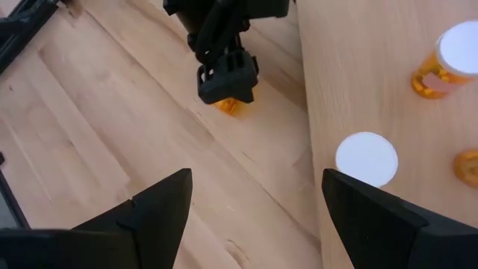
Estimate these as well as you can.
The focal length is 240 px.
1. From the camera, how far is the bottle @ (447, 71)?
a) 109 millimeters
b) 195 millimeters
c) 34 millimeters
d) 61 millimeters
b) 195 millimeters
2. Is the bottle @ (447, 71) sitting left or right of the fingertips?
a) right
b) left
a) right
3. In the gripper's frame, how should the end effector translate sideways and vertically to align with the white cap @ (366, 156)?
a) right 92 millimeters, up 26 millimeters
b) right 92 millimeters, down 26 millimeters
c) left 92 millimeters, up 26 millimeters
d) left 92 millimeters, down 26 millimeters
b) right 92 millimeters, down 26 millimeters
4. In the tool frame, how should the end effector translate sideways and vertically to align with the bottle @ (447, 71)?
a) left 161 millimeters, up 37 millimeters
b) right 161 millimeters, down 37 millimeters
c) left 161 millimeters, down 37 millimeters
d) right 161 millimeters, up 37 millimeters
d) right 161 millimeters, up 37 millimeters
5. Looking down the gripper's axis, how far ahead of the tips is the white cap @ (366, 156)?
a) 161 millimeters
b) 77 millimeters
b) 77 millimeters
